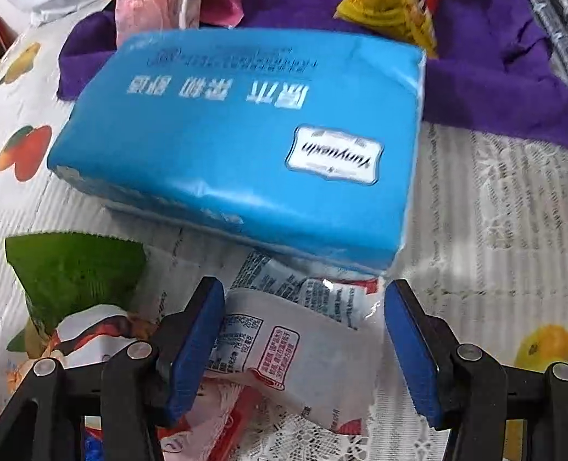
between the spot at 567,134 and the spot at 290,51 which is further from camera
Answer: spot at 567,134
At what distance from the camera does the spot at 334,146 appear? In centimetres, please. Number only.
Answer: 10
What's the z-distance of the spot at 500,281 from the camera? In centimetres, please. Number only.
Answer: 13
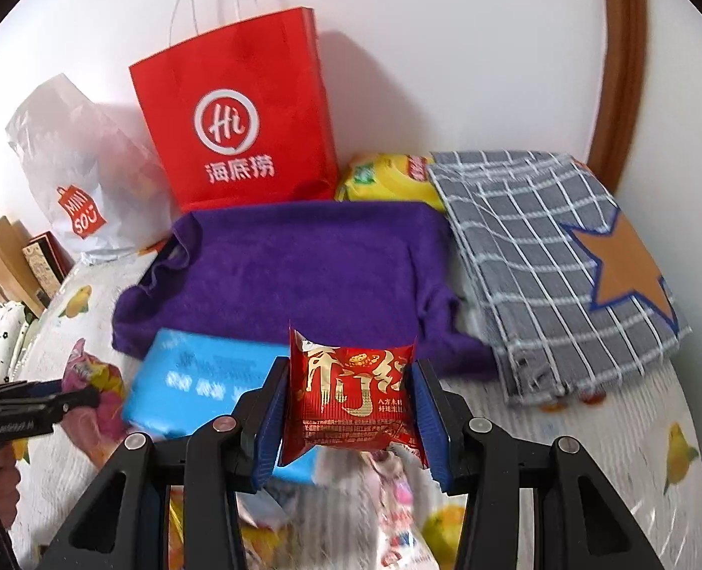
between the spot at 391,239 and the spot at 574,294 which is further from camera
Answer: spot at 391,239
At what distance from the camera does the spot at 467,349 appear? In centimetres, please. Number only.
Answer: 22
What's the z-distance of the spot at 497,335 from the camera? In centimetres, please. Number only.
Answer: 23
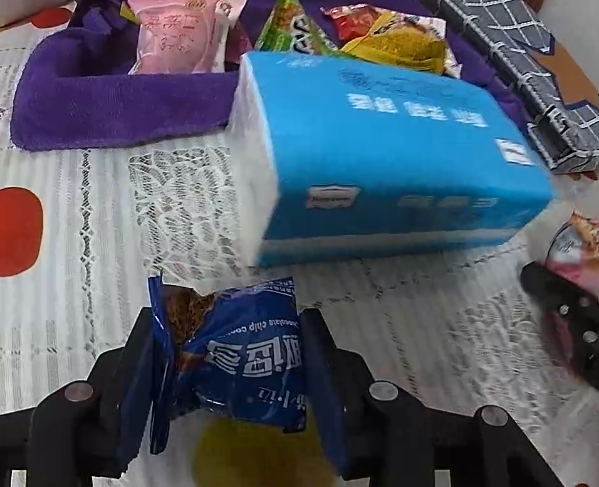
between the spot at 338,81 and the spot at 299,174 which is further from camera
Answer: spot at 338,81
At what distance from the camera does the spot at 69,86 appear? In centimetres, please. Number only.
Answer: 15
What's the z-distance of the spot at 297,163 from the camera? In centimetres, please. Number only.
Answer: 13
